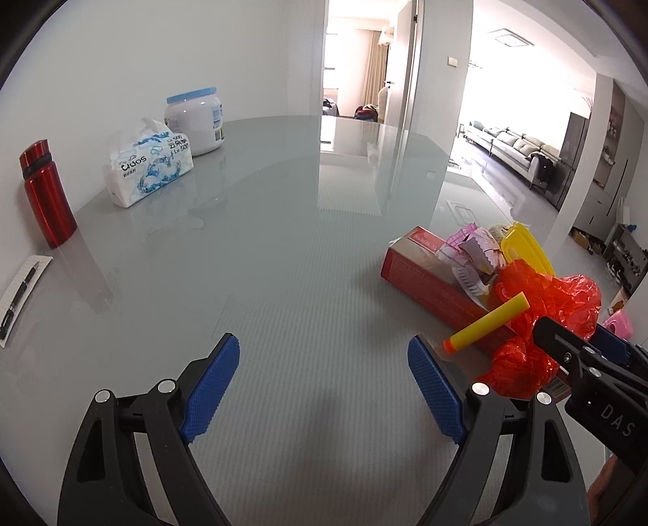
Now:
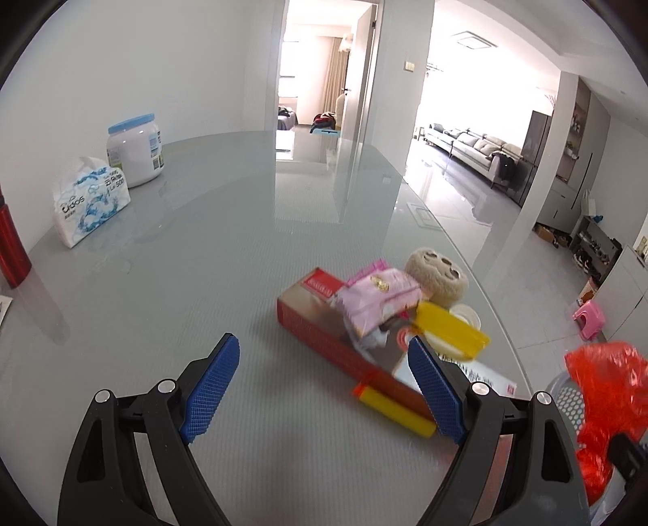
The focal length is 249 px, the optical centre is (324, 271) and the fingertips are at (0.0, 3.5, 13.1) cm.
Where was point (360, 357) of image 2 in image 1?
[470, 304]
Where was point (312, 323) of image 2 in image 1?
[426, 270]
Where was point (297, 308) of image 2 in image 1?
[410, 257]
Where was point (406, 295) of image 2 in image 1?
[499, 255]
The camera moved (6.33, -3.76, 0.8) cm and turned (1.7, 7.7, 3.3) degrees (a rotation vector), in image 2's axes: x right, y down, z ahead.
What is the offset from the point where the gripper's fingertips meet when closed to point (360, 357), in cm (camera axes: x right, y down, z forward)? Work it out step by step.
Same point in image 1: (470, 304)
Lens distortion: too large to triangulate
Depth ≈ 16.6 cm
Right of the camera ≈ 2.5 cm
Down from the camera ≈ 6.0 cm
From the fingertips = (right, down, depth) − fingertips = (2.5, 6.0, 16.6) − (0.0, 3.5, 13.1) = (2.5, 2.5, 3.5) cm
Would the fingertips close on that exact spot? no
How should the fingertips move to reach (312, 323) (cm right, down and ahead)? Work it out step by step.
Same point in image 1: (426, 270)
Lens distortion: too large to triangulate
Depth ≈ 18.4 cm
Right of the camera = (x − centre x) × depth / focal length = (312 − 324) × 18.4 / 249 = -0.9 cm
Down from the camera = (y − centre y) × depth / focal length = (323 − 271) × 18.4 / 249 = 3.8 cm
From the fingertips = (right, down, depth) − fingertips = (-0.9, 3.8, 18.4) − (0.0, 3.5, 13.1) = (-0.9, 0.3, 5.3) cm
Would the fingertips close on that exact spot? no
